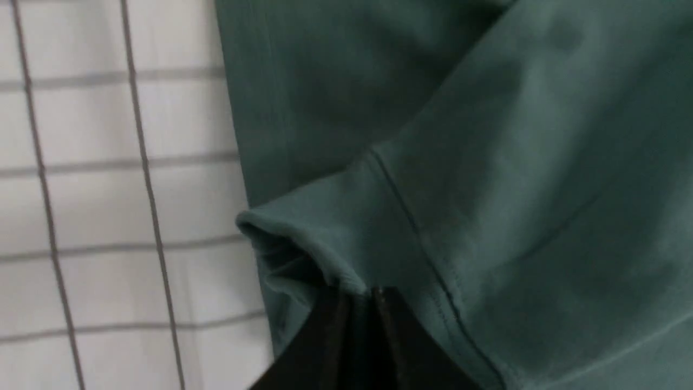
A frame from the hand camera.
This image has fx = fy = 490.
Prompt: Camera-to-point 231,245 range?
[A] 221.0 cm [B] 48.9 cm [C] 103.9 cm [D] 23.0 cm
Response: D

Prompt: How far back from the lens is point 113,37?
[A] 8.1 cm [B] 11.3 cm [C] 15.8 cm [D] 22.2 cm
Response: D

Prompt: Please determine how far apart point 231,245 and point 11,111 are.
[A] 17.2 cm [B] 11.6 cm
Response: B

Prompt: camera to point 90,141 distance pls
[A] 32.0 cm [B] 22.5 cm [C] 45.6 cm
Response: B

Prompt: Distance, point 90,141 to point 256,283?
[A] 6.2 cm [B] 16.2 cm [C] 3.8 cm [D] 10.0 cm
Response: D

Prompt: If I'm looking through this camera, how far away is point 256,283?
[A] 33.3 cm [B] 16.5 cm [C] 11.6 cm [D] 23.4 cm
Response: D

